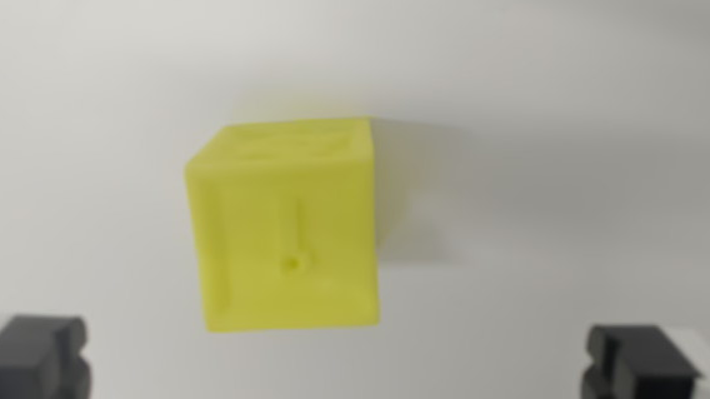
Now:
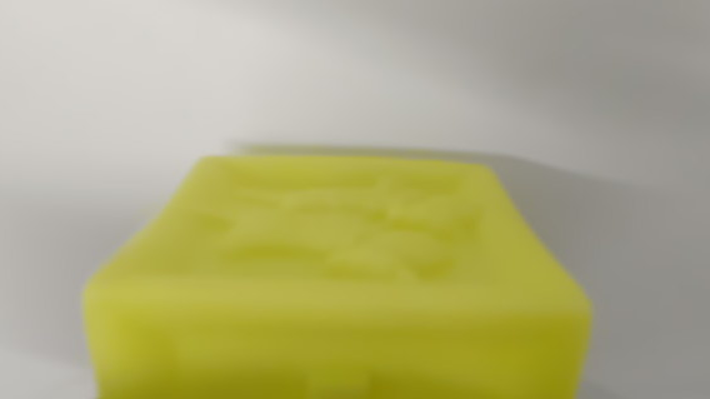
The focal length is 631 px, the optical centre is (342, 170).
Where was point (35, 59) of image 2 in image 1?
[126, 87]
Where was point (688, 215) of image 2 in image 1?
[491, 142]
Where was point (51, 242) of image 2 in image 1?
[140, 188]
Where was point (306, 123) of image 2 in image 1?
[274, 108]
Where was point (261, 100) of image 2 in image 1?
[248, 98]
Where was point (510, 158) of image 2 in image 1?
[388, 118]
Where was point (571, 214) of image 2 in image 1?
[426, 147]
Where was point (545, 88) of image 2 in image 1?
[401, 78]
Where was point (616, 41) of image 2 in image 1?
[435, 50]
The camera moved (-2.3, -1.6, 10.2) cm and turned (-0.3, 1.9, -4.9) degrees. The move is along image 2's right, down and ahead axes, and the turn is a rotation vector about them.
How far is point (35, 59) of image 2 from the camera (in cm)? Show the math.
Match in image 1: (126, 87)
Lens distortion: small
Corrected for the turn = (126, 87) rotated by (0.3, -1.9, 4.9) degrees = (110, 63)
Shift in x = 110 - 35 = 75 px
Pixels from centre = 110 - 342 = -232 px
Depth = (focal length × move right - pixels from centre × move ahead) / shift = (631 × (-2.3) - (-232) × 10.2) / 75 = (-1451.3 - (-2366.4)) / 75 = 915.1 / 75 = 12.2 cm
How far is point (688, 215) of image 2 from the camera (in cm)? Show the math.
Match in image 1: (491, 142)
Lens distortion: small
Corrected for the turn = (491, 142) rotated by (0.3, -1.9, 4.9) degrees = (471, 151)
Shift in x = 471 - 688 = -217 px
Pixels from centre = 471 - 342 = 129 px
Depth = (focal length × move right - pixels from centre × move ahead) / shift = (631 × (-2.3) - 129 × 10.2) / (-217) = (-1451.3 - 1315.8) / (-217) = -2767.1 / (-217) = 12.8 cm
